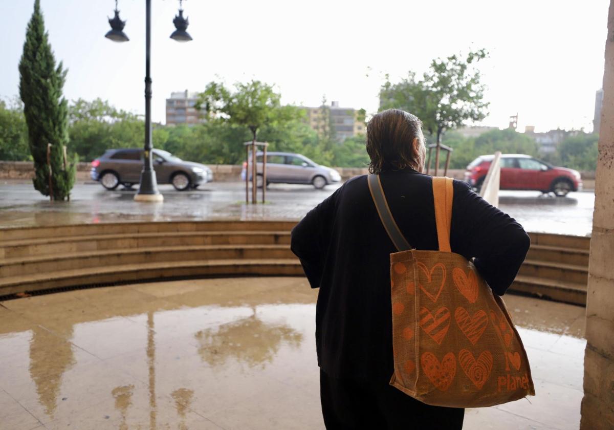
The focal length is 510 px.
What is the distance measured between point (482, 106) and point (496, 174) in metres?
7.72

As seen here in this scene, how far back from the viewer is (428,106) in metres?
16.3

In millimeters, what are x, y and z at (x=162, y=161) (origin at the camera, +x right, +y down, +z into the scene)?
(-5009, -1853, 17844)

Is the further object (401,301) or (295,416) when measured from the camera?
(295,416)

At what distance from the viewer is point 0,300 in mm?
5082

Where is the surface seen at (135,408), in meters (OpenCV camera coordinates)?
(-0.96, 1.09, 2.89)

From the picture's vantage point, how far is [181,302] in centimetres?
517

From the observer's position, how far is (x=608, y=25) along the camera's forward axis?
2.31 meters

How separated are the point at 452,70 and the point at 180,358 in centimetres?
1531

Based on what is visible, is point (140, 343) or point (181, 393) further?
point (140, 343)

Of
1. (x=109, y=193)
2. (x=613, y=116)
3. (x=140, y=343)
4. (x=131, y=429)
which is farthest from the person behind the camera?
(x=109, y=193)

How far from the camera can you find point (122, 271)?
601 cm

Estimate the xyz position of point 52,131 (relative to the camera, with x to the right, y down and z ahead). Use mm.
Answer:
(-5990, -1972, 12141)

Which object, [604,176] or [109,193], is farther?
[109,193]

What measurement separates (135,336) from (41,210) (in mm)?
6323

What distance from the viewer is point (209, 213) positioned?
30.1 ft

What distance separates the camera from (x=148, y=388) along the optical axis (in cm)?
315

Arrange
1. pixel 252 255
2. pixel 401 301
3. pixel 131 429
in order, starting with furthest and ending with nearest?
pixel 252 255 > pixel 131 429 > pixel 401 301

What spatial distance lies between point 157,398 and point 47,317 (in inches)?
82.4

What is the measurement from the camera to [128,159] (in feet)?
58.5

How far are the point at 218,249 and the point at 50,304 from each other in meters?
2.30

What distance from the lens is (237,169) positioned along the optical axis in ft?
86.6

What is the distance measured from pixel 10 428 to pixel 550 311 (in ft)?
15.5
